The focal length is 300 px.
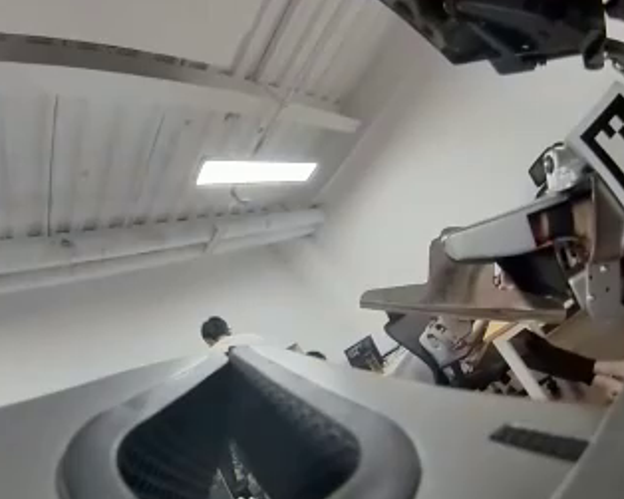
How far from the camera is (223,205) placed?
2.994 m

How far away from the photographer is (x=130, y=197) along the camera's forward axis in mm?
2066

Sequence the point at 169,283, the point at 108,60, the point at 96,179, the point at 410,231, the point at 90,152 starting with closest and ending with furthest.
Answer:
the point at 108,60, the point at 90,152, the point at 96,179, the point at 169,283, the point at 410,231

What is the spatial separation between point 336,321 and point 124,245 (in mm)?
2500

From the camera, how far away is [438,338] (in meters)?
1.995

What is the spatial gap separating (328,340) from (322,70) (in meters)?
2.700

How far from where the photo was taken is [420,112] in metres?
2.897

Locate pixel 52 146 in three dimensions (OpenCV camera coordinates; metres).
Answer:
(-1.549, -0.620, 1.291)

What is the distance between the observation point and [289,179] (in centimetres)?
230.8

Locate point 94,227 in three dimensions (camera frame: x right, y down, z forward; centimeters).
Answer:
(-178.6, -14.5, 204.5)

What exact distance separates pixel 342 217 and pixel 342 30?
1906mm

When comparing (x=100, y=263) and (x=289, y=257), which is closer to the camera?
(x=100, y=263)

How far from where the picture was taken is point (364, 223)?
3328 millimetres

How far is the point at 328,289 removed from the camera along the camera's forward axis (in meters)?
3.576

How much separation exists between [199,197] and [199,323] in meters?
1.194

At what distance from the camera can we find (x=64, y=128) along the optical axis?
126.7 centimetres

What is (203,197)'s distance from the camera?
2.675 meters

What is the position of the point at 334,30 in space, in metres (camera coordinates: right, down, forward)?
(0.285, -1.683, 2.069)

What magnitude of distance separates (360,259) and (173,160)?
7.207 ft

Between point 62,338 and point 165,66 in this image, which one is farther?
point 62,338

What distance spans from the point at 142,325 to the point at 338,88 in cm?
281.1

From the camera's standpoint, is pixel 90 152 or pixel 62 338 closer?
pixel 90 152

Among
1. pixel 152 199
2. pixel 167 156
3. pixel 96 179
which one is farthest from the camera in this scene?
pixel 152 199
